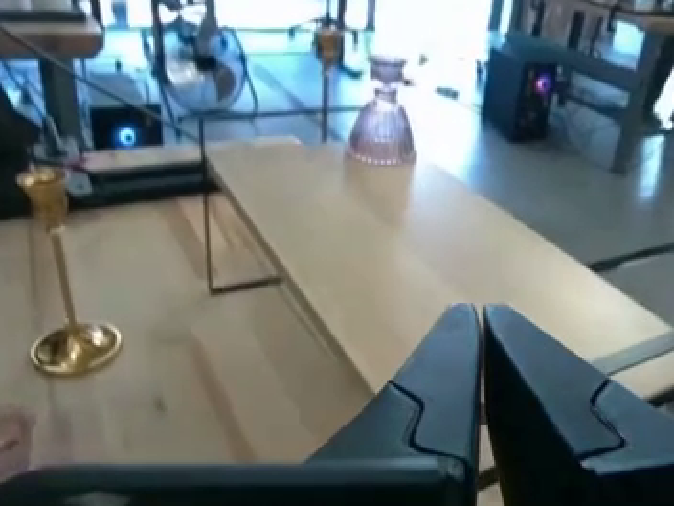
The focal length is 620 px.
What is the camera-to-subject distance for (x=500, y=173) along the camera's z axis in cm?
321.6

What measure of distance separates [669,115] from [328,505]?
397.4 centimetres

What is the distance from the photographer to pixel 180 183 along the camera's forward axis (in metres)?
0.840

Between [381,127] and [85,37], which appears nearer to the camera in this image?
[381,127]

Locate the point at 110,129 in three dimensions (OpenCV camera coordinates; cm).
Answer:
(-79.9, -44.6, 236.1)

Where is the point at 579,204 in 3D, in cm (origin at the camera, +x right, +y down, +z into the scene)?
(118.5, -23.8, 290.5)

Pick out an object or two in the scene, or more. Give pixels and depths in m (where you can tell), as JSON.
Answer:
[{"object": "pink holder", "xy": [381, 127], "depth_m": 0.578}, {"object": "gold candlestick", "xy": [62, 288]}, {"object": "wooden shelf", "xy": [397, 244], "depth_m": 0.445}]

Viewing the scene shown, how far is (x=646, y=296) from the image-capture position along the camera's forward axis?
2.223m

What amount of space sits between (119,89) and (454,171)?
1627 millimetres

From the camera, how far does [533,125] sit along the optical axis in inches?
140.18

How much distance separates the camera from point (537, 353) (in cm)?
8.1

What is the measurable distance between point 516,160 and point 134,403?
10.405 ft

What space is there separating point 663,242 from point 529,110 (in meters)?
1.249

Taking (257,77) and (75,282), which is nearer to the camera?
(75,282)

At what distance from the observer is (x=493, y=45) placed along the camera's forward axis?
361.3 centimetres

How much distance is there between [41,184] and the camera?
1.610 ft

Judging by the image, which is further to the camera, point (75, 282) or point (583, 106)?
point (583, 106)

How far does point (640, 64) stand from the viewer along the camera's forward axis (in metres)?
3.076
